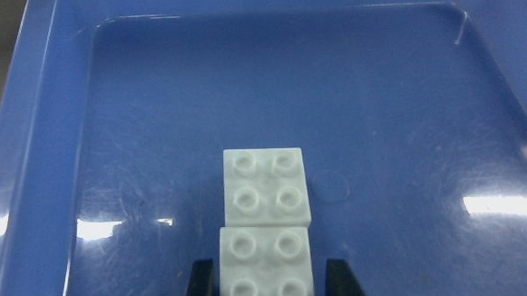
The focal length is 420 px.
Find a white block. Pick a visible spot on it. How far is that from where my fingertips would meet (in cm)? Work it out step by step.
Where the fingertips would meet: pixel (269, 284), depth: about 16.0 cm
White block: pixel (266, 261), depth: about 14.6 cm
Forward = object depth - fingertip depth = 14.6 - 16.0 = -1.4 cm
Right of the fingertips: about -0.2 cm
Down from the fingertips: about -1.3 cm
Total distance = sqrt(forward^2 + right^2 + down^2) = sqrt((-1.4)^2 + (-0.2)^2 + (-1.3)^2) = 1.9 cm
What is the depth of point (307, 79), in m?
0.220
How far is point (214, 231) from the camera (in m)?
0.174
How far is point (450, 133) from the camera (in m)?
0.204
